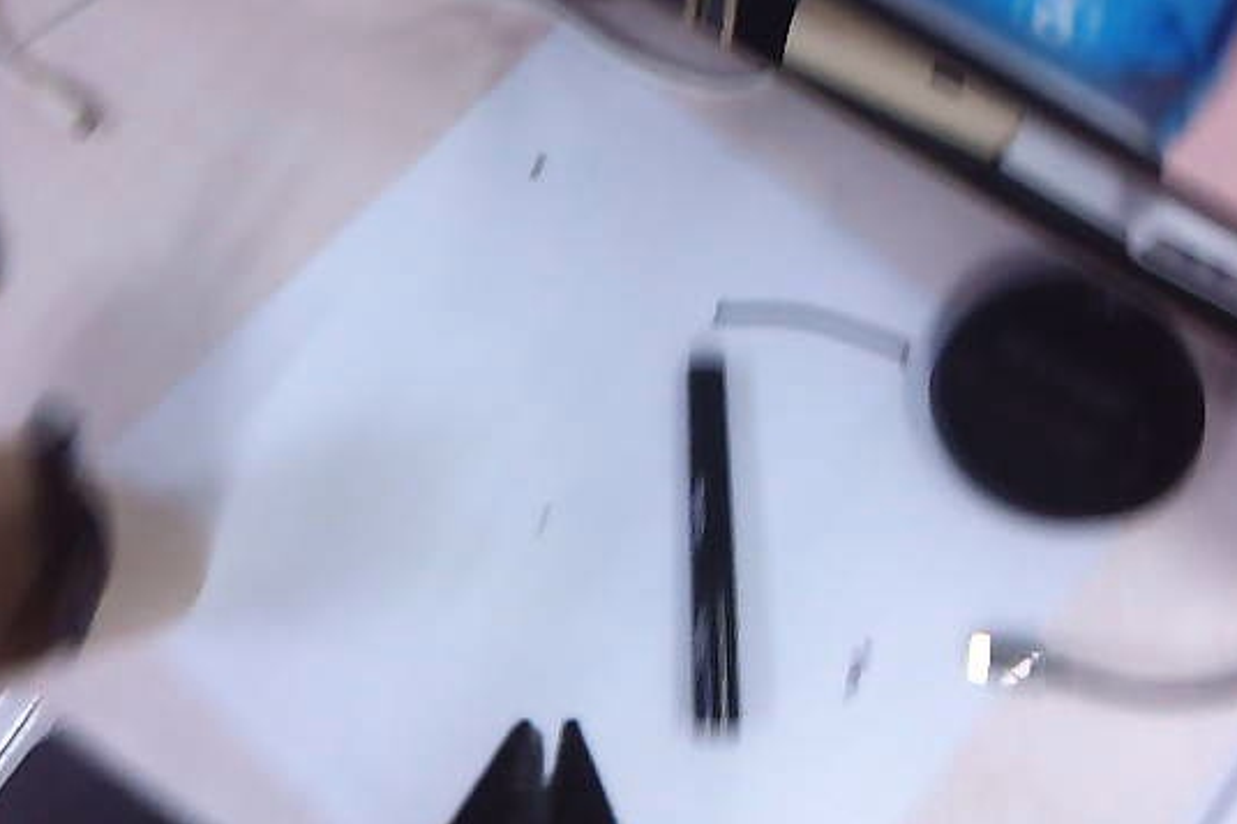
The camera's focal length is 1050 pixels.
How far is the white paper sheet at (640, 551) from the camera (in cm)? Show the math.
True size ≈ 31.0 cm
Opposite edges: (342, 236), (896, 821)
Apparent size = √((896 − 342)² + (821 − 236)²) = 806 px
Depth = focal length × true size / apparent size = 1050 × 31.0 / 806 = 40.4 cm
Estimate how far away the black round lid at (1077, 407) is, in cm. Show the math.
True size ≈ 9.9 cm
Opposite edges: (946, 339), (1188, 465)
Apparent size = √((1188 − 946)² + (465 − 339)²) = 273 px
Depth = focal length × true size / apparent size = 1050 × 9.9 / 273 = 38.1 cm
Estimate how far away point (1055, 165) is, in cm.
37.9
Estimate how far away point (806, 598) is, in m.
0.400
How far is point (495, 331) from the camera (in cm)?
42.4
